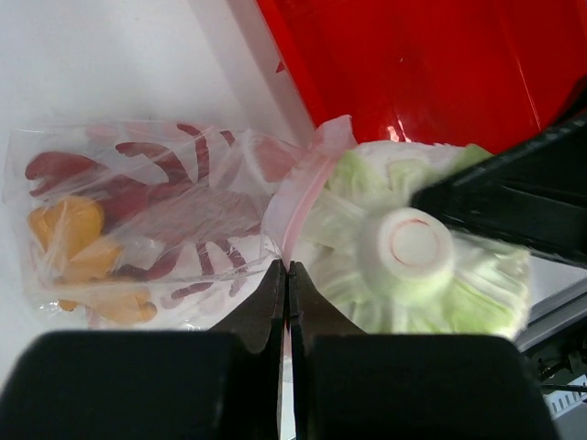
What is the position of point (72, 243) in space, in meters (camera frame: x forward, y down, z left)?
(0.339, 0.019, 0.212)

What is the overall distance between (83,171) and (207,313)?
7.35 inches

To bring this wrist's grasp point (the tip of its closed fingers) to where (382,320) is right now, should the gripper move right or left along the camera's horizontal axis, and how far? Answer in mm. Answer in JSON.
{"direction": "right", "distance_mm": 38}

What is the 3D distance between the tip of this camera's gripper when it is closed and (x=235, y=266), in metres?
0.226

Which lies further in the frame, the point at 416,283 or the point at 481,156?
the point at 481,156

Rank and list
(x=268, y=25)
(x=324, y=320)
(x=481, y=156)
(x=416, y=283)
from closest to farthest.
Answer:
(x=324, y=320)
(x=416, y=283)
(x=481, y=156)
(x=268, y=25)

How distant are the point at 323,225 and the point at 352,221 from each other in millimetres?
13

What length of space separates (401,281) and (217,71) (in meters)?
0.306

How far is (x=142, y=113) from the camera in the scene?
1.152 feet

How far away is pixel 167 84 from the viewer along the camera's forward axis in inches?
13.86

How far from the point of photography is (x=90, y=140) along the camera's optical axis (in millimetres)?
345

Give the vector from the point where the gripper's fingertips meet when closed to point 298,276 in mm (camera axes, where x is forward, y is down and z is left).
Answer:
(-25, -1, -3)

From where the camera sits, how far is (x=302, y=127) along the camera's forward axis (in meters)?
0.381

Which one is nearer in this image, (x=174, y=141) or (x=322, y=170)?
(x=322, y=170)

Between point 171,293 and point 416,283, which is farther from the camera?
point 171,293

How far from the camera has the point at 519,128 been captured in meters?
0.425

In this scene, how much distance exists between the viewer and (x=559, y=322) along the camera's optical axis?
1.550 feet

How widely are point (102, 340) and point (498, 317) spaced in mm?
150

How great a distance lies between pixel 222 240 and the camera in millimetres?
364

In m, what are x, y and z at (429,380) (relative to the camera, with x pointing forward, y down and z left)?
(0.032, 0.014, -0.012)

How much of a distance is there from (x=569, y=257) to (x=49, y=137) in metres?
0.408

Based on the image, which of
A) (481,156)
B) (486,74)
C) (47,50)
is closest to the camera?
(481,156)

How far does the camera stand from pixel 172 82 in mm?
353

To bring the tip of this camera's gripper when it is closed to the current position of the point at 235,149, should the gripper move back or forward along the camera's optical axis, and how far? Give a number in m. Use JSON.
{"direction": "forward", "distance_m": 0.220}

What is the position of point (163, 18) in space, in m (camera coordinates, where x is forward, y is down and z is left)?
(0.344, -0.199, 0.128)

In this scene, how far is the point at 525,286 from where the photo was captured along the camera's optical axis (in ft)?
0.478

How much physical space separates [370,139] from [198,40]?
203 millimetres
